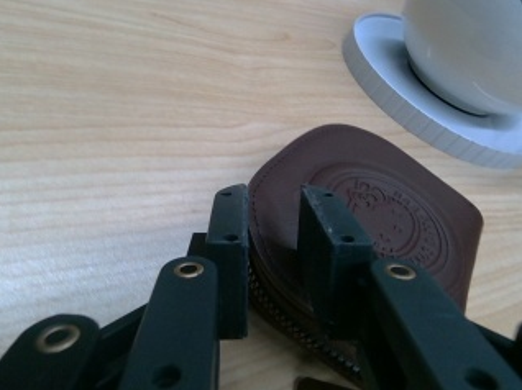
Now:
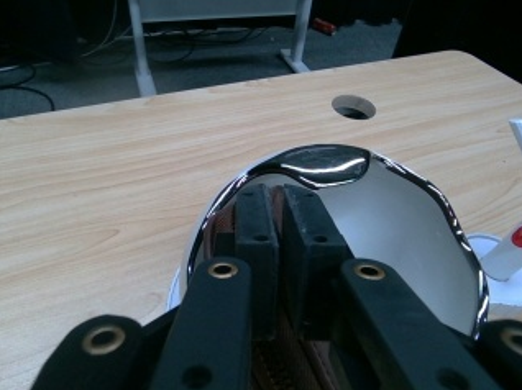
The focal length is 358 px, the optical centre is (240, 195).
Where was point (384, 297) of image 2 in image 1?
on the gripper
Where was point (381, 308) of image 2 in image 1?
on the gripper
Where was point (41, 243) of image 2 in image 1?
out of view
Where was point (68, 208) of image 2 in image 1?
out of view
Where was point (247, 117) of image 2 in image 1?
out of view
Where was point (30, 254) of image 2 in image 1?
out of view
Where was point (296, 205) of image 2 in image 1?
on the gripper
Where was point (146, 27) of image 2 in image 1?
out of view
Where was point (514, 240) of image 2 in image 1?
out of view
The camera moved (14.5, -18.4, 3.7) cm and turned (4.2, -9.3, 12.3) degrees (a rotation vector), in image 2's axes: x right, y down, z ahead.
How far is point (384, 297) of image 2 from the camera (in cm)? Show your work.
Same point in image 1: it moves with the camera, so can't triangulate
Depth by eye ≈ 6.2 cm
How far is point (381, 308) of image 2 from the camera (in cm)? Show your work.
Same point in image 1: it moves with the camera, so can't triangulate
Depth by eye ≈ 5.9 cm
